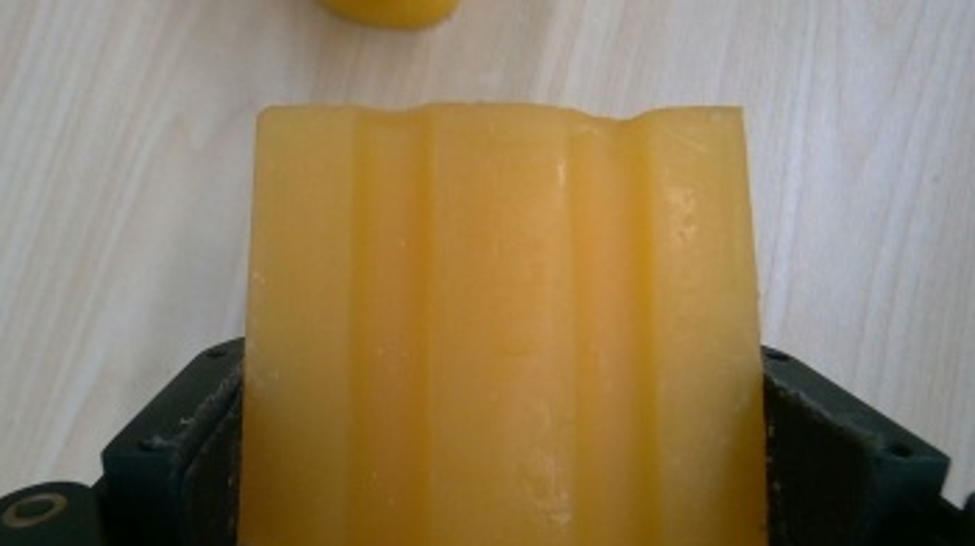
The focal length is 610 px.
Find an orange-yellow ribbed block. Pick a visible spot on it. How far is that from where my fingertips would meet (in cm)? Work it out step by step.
Where the fingertips would meet: pixel (486, 374), depth ≈ 11.4 cm
Orange-yellow ribbed block: pixel (505, 488), depth ≈ 7.3 cm
Forward = object depth - fingertip depth = 7.3 - 11.4 = -4.1 cm
Right of the fingertips ≈ -0.1 cm
Down from the fingertips ≈ 1.1 cm
Total distance = sqrt(forward^2 + right^2 + down^2) = sqrt((-4.1)^2 + (-0.1)^2 + 1.1^2) = 4.2 cm
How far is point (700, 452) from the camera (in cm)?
7.5
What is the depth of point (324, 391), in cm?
7.7
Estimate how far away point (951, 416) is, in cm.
15.0
